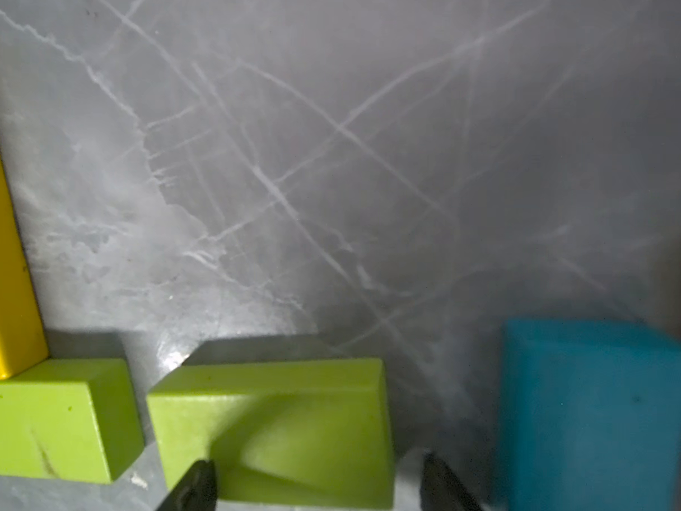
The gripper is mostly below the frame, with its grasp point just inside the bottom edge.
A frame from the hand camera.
Give the horizontal offset in the image from the fingertips to the lime block @ (31, 422). Round it. Reply in plain English. Probably 8 cm to the left.
side-to-side offset of the blue block @ (589, 433) from fingertips
Round it. Reply in plain English. 6 cm to the right, more or less.
